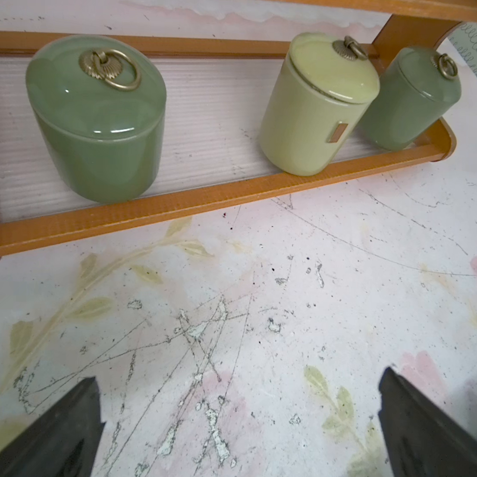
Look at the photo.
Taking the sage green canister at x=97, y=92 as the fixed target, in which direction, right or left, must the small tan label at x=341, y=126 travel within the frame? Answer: left
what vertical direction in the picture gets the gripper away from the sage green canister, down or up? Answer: down
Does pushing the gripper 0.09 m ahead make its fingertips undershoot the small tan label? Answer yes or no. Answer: yes
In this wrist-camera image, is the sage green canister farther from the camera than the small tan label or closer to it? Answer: closer
